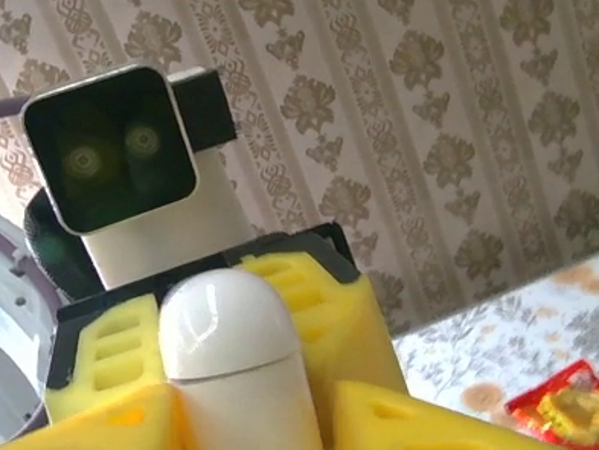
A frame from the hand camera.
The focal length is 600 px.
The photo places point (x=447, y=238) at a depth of 80.0 centimetres.
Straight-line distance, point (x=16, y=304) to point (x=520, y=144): 65.0 centimetres.
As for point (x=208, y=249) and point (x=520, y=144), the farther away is point (x=520, y=144).
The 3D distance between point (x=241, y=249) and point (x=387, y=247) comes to 62.9 centimetres.
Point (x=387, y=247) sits 79.2 centimetres from the camera.
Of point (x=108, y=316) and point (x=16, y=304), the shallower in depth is point (x=108, y=316).
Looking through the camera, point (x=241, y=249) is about 17.7 centimetres away.
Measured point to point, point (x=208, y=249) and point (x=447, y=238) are 64.9 centimetres apart.
